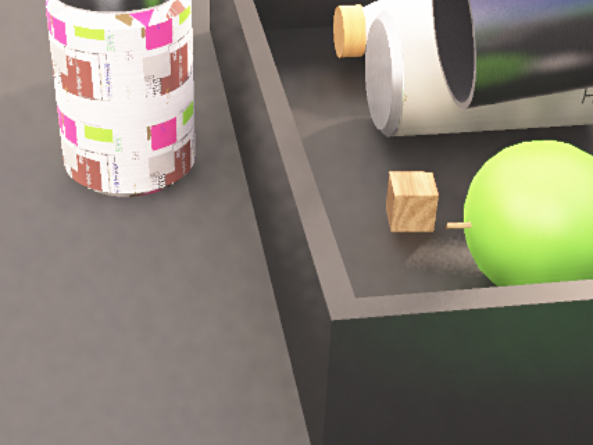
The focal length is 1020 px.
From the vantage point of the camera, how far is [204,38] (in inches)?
25.76

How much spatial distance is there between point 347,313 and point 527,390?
7.5 cm

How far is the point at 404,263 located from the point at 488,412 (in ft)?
0.391

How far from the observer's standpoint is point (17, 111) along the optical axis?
0.568 metres

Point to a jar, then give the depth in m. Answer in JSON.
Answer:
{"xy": [122, 63], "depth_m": 0.454}

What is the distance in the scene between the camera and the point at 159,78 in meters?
0.465

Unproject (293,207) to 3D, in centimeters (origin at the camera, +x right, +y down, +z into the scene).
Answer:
(-0.1, -0.5, 37.3)

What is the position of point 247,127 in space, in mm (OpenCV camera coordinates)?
(-24, -46, 495)

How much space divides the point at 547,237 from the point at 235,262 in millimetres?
140

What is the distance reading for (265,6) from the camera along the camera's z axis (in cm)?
65.0

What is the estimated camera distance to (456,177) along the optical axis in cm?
52.1

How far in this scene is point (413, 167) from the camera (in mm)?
527

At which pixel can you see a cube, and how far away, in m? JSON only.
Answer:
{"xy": [411, 200], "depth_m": 0.471}

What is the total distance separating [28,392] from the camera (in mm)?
388

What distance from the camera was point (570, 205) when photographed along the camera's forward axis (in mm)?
401
